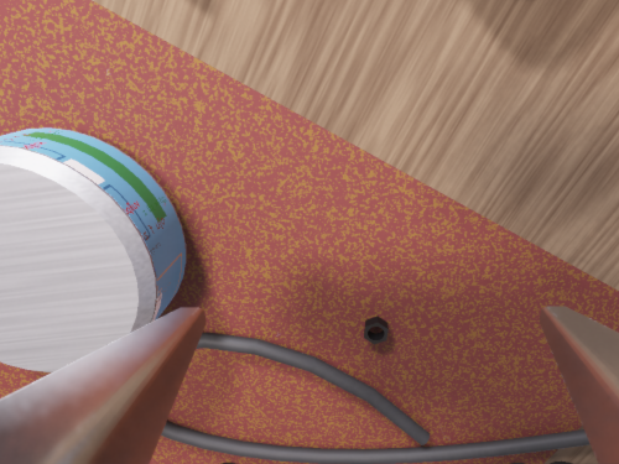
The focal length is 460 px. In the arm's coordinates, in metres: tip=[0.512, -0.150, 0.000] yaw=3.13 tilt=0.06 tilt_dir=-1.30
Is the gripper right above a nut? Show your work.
Nut: at (375, 335)
Spot straight below the gripper: (374, 215)
Error right in the picture ≈ 0.001 m
Error up in the picture ≈ -0.054 m
Picture right, in the arm's axes = (cos(yaw), sin(yaw)) = (cos(3.13), sin(3.13)) = (-1.000, 0.012)
Picture up, in the arm's axes = (-sin(yaw), cos(yaw)) = (-0.012, -1.000)
Move = error right × picture right + error up × picture up = 0.001 × (-1.000, 0.012) + (-0.054) × (-0.012, -1.000) = (0.000, 0.054) m
New position = tip + move = (0.512, -0.150) + (0.000, 0.054) = (0.512, -0.096) m
Distance to move = √(0.000² + 0.054²) = 0.054 m
Lined up (within 0.02 m)? 0.054 ≥ 0.02, so no
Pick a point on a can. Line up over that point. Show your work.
Can: at (66, 248)
Spot straight below the gripper: (374, 215)
Error right in the picture ≈ -0.097 m
Error up in the picture ≈ 0.003 m
Picture right, in the arm's axes = (cos(yaw), sin(yaw)) = (cos(3.13), sin(3.13)) = (-1.000, 0.012)
Picture up, in the arm's axes = (-sin(yaw), cos(yaw)) = (-0.012, -1.000)
Move = error right × picture right + error up × picture up = -0.097 × (-1.000, 0.012) + 0.003 × (-0.012, -1.000) = (0.097, -0.004) m
New position = tip + move = (0.512, -0.150) + (0.097, -0.004) = (0.609, -0.154) m
Distance to move = √(0.097² + (-0.004)²) = 0.097 m
Lined up before the move (within 0.02 m)? 0.097 ≥ 0.02, so no
